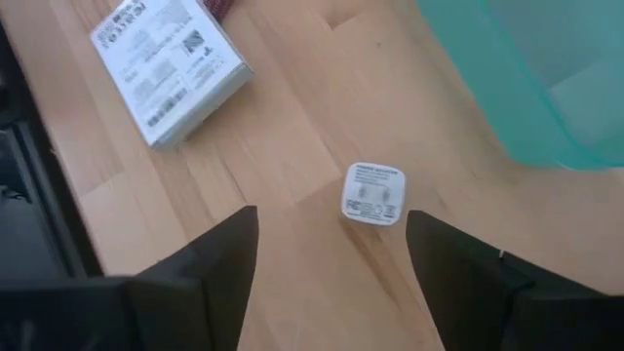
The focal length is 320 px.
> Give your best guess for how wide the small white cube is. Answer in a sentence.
The small white cube measures 0.032 m across.
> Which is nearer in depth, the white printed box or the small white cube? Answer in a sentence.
Between the white printed box and the small white cube, the lens is nearest to the small white cube.
